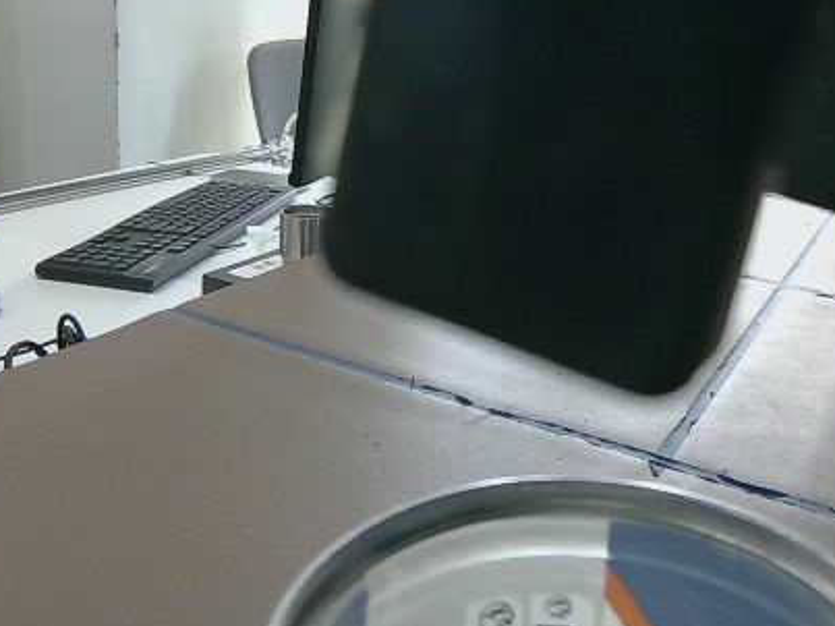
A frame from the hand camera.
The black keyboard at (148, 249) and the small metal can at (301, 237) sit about 28.6 centimeters from each other.
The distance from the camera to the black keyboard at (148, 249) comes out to 114.4 centimeters.
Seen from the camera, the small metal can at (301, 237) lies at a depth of 96.1 centimeters.
